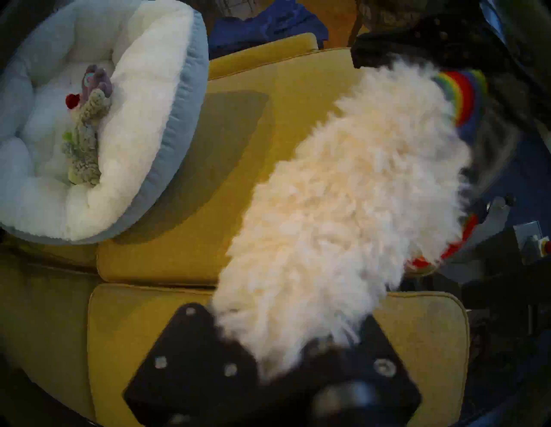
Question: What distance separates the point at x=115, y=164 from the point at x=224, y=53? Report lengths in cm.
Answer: approximately 220.2 centimeters

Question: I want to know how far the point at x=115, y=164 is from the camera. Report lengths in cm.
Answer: approximately 25.6 centimeters

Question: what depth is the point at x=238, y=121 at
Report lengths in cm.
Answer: approximately 42.9 centimeters

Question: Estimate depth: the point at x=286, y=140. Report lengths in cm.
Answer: approximately 38.1 centimeters

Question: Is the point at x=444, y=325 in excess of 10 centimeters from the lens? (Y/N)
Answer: Y

